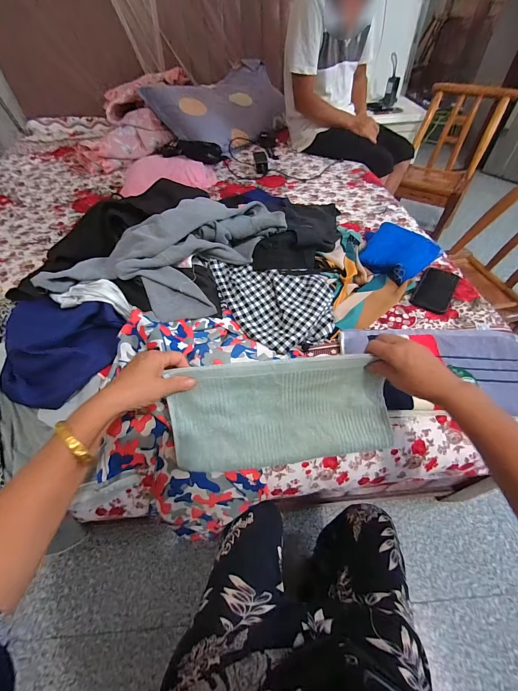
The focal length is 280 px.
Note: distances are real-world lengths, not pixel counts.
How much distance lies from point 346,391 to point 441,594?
68.5cm

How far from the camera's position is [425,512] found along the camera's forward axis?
2.695 ft

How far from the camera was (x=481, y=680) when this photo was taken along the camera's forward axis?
61.6 centimetres

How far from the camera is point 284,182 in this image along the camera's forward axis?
1121 mm

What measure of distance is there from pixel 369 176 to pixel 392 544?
1.194m

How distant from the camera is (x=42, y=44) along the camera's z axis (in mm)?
1296

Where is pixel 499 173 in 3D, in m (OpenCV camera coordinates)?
(1.592, -1.142, 1.878)

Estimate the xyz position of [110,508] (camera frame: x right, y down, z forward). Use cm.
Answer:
(-24.3, 26.6, 46.2)

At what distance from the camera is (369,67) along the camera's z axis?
155.3 centimetres

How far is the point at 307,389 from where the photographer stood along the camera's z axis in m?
0.439

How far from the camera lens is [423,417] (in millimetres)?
478

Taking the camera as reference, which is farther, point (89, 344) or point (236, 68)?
point (236, 68)

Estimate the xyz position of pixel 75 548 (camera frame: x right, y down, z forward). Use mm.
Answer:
(-514, 567, 793)

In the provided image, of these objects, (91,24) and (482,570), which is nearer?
(482,570)

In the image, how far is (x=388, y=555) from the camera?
0.468 meters

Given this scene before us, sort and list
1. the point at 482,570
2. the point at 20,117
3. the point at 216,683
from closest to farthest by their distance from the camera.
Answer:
the point at 216,683 → the point at 482,570 → the point at 20,117

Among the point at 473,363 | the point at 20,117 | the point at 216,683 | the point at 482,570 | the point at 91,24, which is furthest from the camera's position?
the point at 20,117

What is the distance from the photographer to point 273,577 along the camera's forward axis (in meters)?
0.451

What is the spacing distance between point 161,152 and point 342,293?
1.111m

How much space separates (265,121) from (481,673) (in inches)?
79.82

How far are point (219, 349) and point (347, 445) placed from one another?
0.900ft

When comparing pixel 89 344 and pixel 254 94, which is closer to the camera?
pixel 89 344

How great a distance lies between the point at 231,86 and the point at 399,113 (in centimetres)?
88.8
